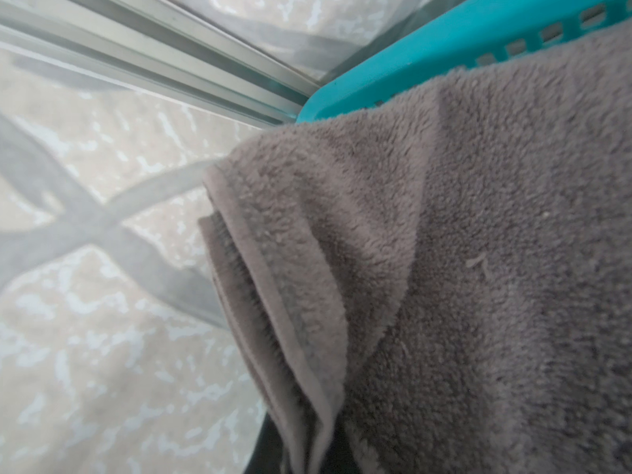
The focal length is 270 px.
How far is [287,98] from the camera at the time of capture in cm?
19.3

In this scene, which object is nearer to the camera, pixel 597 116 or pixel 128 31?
pixel 597 116

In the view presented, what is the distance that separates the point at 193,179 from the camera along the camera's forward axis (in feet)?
0.56

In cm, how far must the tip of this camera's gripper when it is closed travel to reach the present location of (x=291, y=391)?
2.4

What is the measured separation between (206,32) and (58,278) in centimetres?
14.4

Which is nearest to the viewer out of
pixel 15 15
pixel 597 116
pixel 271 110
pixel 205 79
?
pixel 597 116

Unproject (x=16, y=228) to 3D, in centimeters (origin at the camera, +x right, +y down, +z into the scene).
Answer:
(-13.6, -0.4, 11.4)

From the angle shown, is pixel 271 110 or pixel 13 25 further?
pixel 271 110

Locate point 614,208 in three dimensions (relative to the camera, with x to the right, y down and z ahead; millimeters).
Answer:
(71, -6, 67)

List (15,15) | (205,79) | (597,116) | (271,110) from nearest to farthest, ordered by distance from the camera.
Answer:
(597,116), (15,15), (205,79), (271,110)

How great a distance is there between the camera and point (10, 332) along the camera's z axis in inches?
4.36

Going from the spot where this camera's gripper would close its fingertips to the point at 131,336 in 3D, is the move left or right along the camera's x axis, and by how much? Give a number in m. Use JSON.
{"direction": "left", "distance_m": 0.095}

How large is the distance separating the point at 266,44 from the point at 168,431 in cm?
22.6

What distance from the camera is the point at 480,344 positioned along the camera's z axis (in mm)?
80

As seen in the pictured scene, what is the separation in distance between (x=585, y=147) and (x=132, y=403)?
0.21m

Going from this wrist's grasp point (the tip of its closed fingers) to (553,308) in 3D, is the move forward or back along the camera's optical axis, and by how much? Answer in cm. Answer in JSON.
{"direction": "back", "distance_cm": 2.2}

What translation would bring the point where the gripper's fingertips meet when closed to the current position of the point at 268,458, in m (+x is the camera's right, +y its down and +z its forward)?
(-0.006, -0.004, -0.034)

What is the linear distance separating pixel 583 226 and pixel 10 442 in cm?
21.9

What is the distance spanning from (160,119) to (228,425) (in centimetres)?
18.5

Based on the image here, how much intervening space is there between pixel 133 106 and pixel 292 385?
0.17 m

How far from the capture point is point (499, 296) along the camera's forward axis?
3.10 inches

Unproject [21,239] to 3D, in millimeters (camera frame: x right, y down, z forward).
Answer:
(-134, 1, 115)

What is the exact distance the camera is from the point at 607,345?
65mm

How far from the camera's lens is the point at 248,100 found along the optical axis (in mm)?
180

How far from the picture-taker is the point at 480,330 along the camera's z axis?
8.1cm

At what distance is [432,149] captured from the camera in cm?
9.0

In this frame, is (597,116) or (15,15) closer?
(597,116)
